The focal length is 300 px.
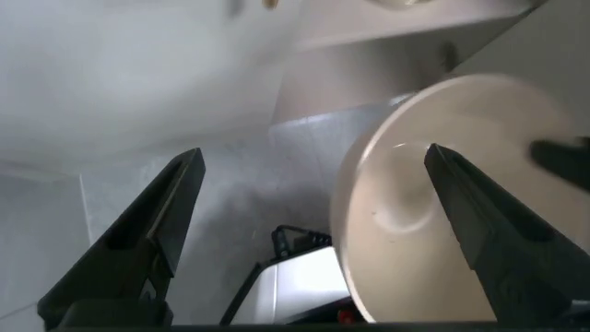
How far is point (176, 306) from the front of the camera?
26.79 inches

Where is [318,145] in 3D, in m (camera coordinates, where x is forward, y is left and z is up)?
(0.781, -0.065, 0.063)

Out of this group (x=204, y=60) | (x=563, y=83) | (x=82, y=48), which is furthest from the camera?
(x=563, y=83)

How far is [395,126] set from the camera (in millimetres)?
167

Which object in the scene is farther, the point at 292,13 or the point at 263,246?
the point at 263,246

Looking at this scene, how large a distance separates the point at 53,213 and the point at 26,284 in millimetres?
141

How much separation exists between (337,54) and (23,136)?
0.580m

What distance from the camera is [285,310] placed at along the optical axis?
19.43 inches

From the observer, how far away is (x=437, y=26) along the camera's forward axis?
41.5cm

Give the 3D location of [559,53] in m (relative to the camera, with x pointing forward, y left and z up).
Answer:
(0.422, -0.375, 0.164)

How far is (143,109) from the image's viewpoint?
1.239 ft

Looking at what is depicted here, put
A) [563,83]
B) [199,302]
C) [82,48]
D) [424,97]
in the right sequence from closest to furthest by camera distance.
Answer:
1. [424,97]
2. [82,48]
3. [563,83]
4. [199,302]

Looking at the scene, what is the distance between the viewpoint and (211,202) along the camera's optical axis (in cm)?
71.7

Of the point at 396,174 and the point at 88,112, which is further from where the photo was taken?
the point at 88,112

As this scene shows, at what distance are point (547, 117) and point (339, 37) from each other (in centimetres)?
27.3

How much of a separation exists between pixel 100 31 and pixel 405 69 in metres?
0.643

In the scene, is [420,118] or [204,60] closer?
[420,118]

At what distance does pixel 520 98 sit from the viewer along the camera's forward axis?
0.521 feet

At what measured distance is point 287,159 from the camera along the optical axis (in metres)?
0.763

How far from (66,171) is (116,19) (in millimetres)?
434

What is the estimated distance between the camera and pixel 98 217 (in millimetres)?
664

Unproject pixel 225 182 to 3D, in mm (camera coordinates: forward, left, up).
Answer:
(729, 163, -30)

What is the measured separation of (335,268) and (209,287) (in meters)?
0.340
